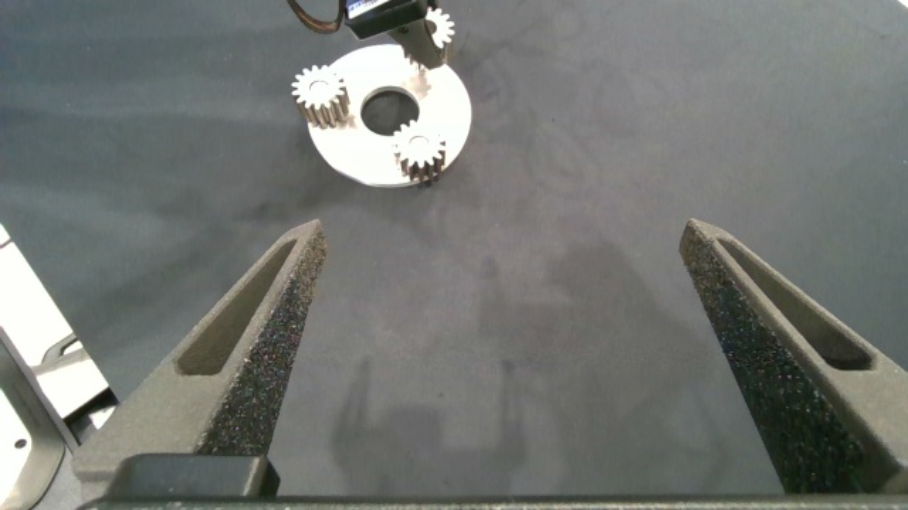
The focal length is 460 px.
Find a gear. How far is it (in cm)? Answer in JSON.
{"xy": [319, 87], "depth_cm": 36.3}
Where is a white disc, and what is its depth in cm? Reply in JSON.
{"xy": [376, 71], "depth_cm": 39.6}
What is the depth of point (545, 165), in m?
0.39
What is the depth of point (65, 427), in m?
0.36
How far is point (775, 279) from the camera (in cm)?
9.7
